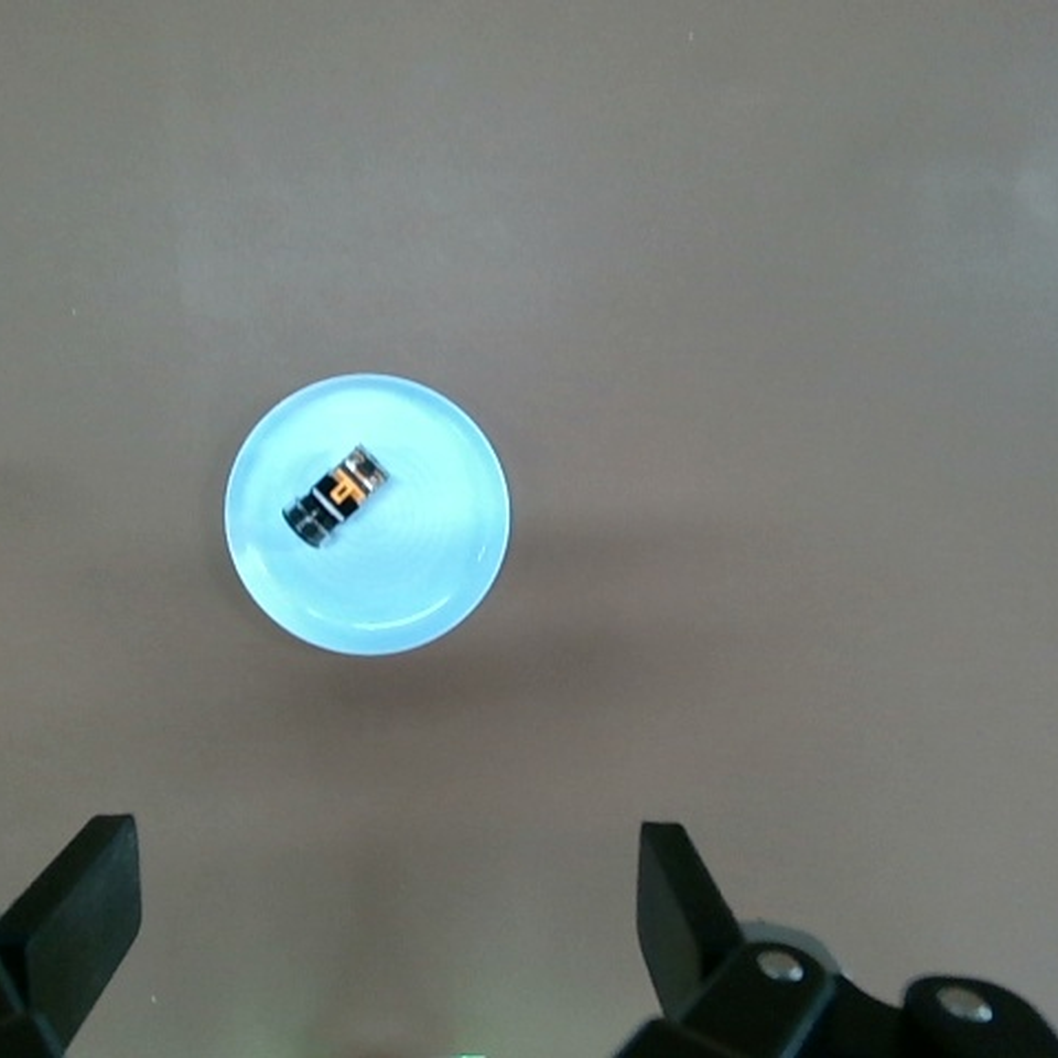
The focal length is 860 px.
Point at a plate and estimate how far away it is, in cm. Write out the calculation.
Location: (404, 620)
Edges: (225, 515), (510, 515)
Size in the image = 510 - 225 = 285 px
Real size ~ 18.6 cm
Distance from the camera = focal length * real size / size in the image = 860 * 18.6 / 285 = 56.1 cm
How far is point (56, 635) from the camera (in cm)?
57.6
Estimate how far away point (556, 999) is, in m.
0.653
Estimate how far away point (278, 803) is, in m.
0.608
